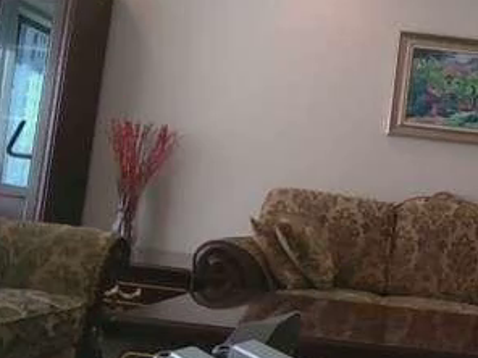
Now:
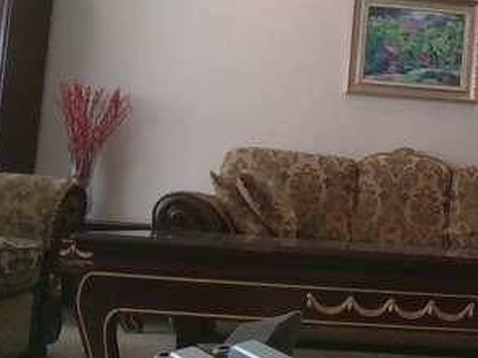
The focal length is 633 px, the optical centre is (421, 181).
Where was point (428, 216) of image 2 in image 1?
[465, 266]
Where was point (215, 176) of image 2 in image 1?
[255, 222]
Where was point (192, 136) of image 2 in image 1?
[236, 172]
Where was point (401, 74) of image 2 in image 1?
[443, 118]
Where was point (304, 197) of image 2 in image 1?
[342, 241]
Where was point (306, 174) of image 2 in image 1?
[344, 219]
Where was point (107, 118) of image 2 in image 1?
[154, 153]
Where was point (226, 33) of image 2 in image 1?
[272, 71]
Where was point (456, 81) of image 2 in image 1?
out of view
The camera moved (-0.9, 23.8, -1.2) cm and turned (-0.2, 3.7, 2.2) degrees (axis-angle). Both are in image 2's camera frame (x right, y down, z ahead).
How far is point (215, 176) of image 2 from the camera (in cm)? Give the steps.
In image 1: (255, 222)
Lens distortion: small
Without the rotation = (255, 222) rotated by (0.2, -3.7, -2.2) degrees = (212, 228)
Disparity in y = 228 - 176 = 52 px
Pixels from centre = 228 - 181 = 47 px
Depth = (focal length × move down - pixels from centre × move ahead) / disparity = (633 × 23.8 - 47 × (-1.2)) / 52 = (15065.4 - (-56.4)) / 52 = 15121.8 / 52 = 290.8 cm
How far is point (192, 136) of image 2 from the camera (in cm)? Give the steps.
In image 1: (236, 172)
Lens distortion: small
Without the rotation = (236, 172) rotated by (0.2, -3.7, -2.2) degrees = (190, 178)
Disparity in y = 178 - 136 = 42 px
Pixels from centre = 178 - 181 = -3 px
Depth = (focal length × move down - pixels from centre × move ahead) / disparity = (633 × 23.8 - (-3) × (-1.2)) / 42 = (15065.4 - 3.6) / 42 = 15061.8 / 42 = 358.6 cm
